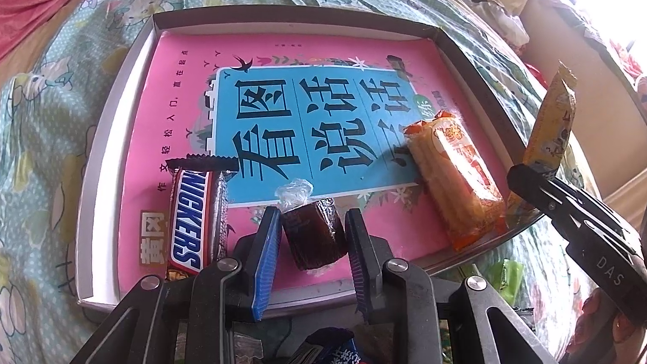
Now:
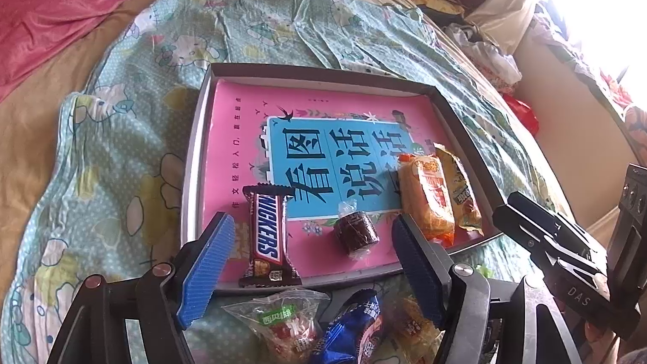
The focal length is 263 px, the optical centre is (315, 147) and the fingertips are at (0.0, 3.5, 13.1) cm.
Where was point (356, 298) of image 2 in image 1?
[317, 342]
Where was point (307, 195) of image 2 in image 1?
[260, 168]
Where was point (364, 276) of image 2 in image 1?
[323, 298]
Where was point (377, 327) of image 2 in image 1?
out of view
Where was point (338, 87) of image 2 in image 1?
[315, 30]
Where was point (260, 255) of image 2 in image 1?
[176, 263]
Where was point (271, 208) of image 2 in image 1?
[198, 191]
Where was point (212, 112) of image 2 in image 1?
[149, 70]
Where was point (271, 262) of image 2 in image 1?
[189, 274]
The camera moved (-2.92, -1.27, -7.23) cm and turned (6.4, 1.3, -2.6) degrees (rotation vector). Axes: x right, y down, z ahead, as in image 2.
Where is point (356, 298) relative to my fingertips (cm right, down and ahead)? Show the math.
Same point in image 1: (317, 342)
Lens distortion: large, but it has little effect on this depth
Without the rotation = (317, 342) rotated by (-6.4, -1.3, 2.6) degrees = (301, 392)
Disparity in y = 392 - 298 = 94 px
Pixels from centre = 392 - 147 = 245 px
Depth = (focal length * move down - pixels from centre * move ahead) / disparity = (263 * (-1.27) - 245 * (-7.23)) / 94 = (-334.01 - (-1771.35)) / 94 = 1437.34 / 94 = 15.3 cm
Right of the camera: about 2.7 cm
Down from the camera: about 10.0 cm
Offset = (right, down, depth) - fingertips = (2.7, 10.0, 15.3) - (0.0, 3.5, 13.1) = (2.7, 6.5, 2.2) cm
Is that point where the fingertips would close? no
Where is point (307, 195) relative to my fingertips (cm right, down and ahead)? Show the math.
Same point in image 1: (260, 168)
Lens distortion: small
Without the rotation = (260, 168) rotated by (-6.4, -1.3, 2.6) degrees = (251, 195)
Disparity in x = 251 - 307 = -56 px
Pixels from centre = 251 - 315 = -64 px
Depth = (focal length * move right - pixels from centre * move ahead) / disparity = (263 * (-2.92) - (-64) * (-7.23)) / (-56) = (-767.96 - 462.72) / (-56) = -1230.68 / (-56) = 22.0 cm
Right of the camera = (x - centre x) * depth / focal length = (307 - 315) * 22.0 / 263 = -0.7 cm
Down from the camera = (y - centre y) * depth / focal length = (195 - 147) * 22.0 / 263 = 4.0 cm
Offset = (right, down, depth) - fingertips = (-0.7, 4.0, 22.0) - (0.0, 3.5, 13.1) = (-0.7, 0.5, 8.9) cm
Is that point where the fingertips would close? no
